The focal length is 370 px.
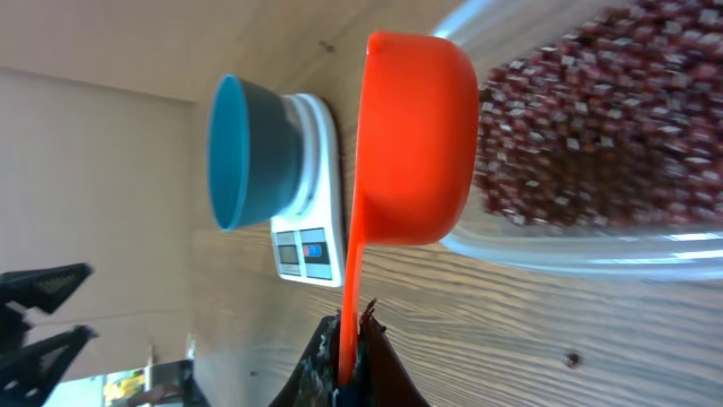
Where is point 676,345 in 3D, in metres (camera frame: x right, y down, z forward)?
(0.139, 0.063, 0.159)

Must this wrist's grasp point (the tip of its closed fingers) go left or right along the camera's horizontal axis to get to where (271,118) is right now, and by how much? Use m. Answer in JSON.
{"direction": "left", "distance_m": 0.082}

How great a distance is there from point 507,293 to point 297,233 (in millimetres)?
264

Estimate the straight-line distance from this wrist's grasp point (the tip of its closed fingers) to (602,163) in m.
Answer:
0.131

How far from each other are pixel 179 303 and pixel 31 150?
53.7 centimetres

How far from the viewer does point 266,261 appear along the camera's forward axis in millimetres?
578

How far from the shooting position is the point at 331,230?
1.213ft

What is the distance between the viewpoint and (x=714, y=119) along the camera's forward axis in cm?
12.6

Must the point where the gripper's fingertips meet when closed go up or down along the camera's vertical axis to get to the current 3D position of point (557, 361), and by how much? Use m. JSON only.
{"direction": "down", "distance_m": 0.053}

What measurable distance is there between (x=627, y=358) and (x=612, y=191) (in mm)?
85

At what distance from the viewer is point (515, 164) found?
0.595ft

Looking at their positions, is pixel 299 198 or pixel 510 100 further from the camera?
pixel 299 198

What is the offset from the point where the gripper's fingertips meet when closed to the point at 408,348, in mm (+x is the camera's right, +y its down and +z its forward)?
(42, 86, 207)

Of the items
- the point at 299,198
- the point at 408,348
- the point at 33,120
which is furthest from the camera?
the point at 33,120

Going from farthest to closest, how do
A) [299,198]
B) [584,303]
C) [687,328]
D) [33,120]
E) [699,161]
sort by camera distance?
[33,120] → [299,198] → [584,303] → [687,328] → [699,161]

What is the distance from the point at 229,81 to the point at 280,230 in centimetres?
18.8

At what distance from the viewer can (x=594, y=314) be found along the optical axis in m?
0.186

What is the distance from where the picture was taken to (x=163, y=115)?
3.451 ft

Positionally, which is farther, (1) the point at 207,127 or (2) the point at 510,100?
(1) the point at 207,127

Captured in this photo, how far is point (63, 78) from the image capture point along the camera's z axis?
34.88 inches

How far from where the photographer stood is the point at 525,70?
18.1 centimetres

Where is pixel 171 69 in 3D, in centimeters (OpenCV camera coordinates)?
(-43.9, -31.0, 85.3)

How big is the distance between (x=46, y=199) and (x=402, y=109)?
111.9cm

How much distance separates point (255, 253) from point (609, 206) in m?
0.551

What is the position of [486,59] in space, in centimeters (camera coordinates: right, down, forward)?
(6.6, -7.3, 18.8)

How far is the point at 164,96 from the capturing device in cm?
101.5

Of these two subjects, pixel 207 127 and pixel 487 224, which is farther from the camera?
pixel 207 127
